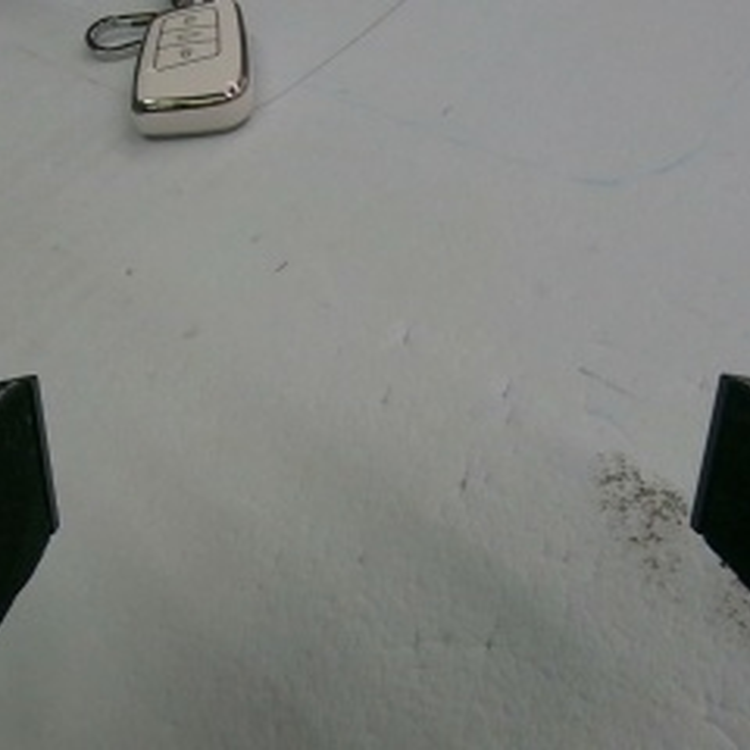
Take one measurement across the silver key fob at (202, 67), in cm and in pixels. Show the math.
Real size ≈ 3.8 cm
Opposite edges: (135, 75), (247, 62)
Size in the image = √((247 − 135)² + (75 − 62)²) = 113 px
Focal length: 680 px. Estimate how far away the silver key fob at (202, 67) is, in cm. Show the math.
Distance from the camera = focal length × real size / size in the image = 680 × 3.8 / 113 = 22.9 cm
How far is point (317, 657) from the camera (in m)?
0.130
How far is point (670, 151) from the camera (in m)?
0.207
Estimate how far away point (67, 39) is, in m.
0.282
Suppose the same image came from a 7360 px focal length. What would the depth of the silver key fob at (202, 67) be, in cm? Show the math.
Distance from the camera = focal length × real size / size in the image = 7360 × 3.8 / 113 = 247.5 cm
